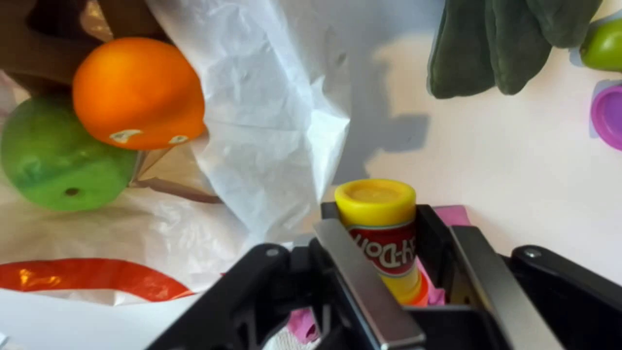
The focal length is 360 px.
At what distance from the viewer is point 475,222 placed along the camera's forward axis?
350 mm

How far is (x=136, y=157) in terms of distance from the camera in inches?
9.88

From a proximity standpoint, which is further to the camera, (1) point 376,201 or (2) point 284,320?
(1) point 376,201

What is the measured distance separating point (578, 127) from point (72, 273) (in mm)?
401

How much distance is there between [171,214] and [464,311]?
0.238 meters

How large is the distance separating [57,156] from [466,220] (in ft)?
1.063

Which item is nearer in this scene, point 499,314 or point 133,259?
point 499,314

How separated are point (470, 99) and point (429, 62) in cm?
4.7

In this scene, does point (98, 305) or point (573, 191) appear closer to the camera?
point (573, 191)

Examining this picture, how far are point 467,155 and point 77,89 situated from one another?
0.288m

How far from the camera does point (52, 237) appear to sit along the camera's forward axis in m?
0.246

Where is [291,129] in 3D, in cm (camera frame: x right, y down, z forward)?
(-1.3, -2.9, 21.4)

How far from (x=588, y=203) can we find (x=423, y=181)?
16.4 cm

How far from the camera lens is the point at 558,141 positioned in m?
0.301

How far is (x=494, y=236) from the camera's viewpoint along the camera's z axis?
1.184 ft

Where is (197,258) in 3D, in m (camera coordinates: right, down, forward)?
(-0.087, 0.062, 0.269)

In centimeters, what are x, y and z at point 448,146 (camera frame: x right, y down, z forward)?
(11.5, -2.6, 30.3)

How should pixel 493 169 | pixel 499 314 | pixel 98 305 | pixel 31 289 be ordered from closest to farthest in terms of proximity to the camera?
pixel 499 314 → pixel 31 289 → pixel 493 169 → pixel 98 305

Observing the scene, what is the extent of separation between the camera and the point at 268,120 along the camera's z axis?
21.2 cm

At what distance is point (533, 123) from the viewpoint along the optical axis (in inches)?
11.52

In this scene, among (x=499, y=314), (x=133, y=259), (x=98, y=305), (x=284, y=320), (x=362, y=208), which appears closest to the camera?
(x=499, y=314)

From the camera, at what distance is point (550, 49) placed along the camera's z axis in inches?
9.45

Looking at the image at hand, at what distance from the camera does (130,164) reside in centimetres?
24.6
